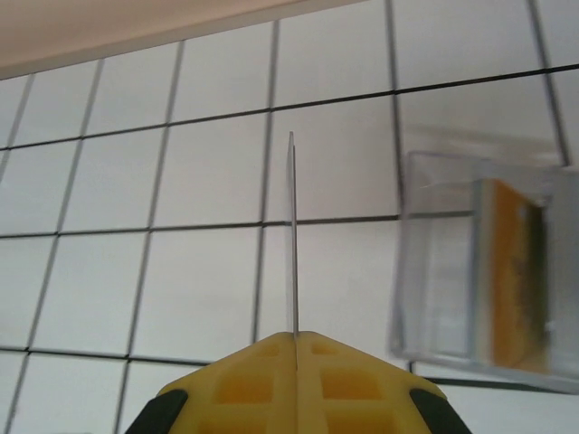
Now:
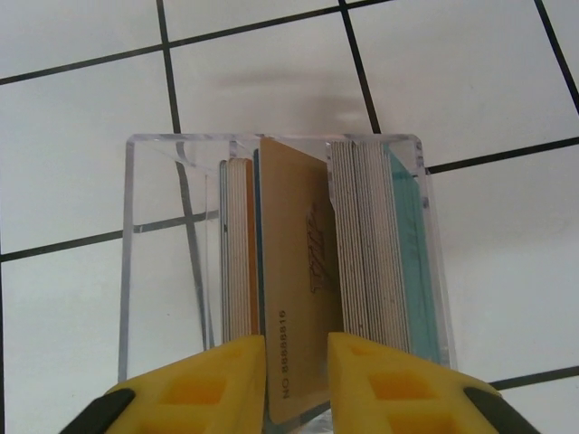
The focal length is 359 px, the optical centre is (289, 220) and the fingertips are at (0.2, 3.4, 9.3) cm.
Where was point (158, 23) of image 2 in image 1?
[389, 76]
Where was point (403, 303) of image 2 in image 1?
out of view
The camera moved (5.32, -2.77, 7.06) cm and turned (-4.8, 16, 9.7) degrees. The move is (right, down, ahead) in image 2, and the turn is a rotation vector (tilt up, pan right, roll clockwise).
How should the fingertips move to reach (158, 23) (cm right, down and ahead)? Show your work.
Same point in image 1: (389, 76)
Lens distortion: small
With the camera's turn undone = (389, 76) rotated by (4.8, -16, -9.7) degrees = (260, 38)
Parallax in x = 260 - 158 = 102 px
Pixels from centre = 260 - 289 = -29 px
Depth = (focal length * move right - pixels from centre * move ahead) / parallax = (359 * 5.32 - (-29) * 7.06) / 102 = (1909.88 - (-204.74)) / 102 = 2114.62 / 102 = 20.7 cm
Right of the camera ~ -7.7 cm
Down from the camera ~ -11.5 cm
Offset = (right, down, depth) - fingertips = (-7.7, -11.5, 20.7) - (0.2, 3.4, 9.3) = (-7.9, -14.9, 11.4) cm
Would the fingertips close on that exact spot? no
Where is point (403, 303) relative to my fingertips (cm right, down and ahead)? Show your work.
Same point in image 1: out of view, so can't triangulate
Depth by eye ~ 9.0 cm
Right of the camera = (x - centre x) * depth / focal length = (403 - 289) * 9.0 / 359 = 2.9 cm
Down from the camera = (y - centre y) * depth / focal length = (303 - 220) * 9.0 / 359 = 2.1 cm
Offset = (right, down, depth) - fingertips = (2.9, 2.1, 9.0) - (0.2, 3.4, 9.3) = (2.7, -1.3, -0.3) cm
Would the fingertips close on that exact spot? maybe
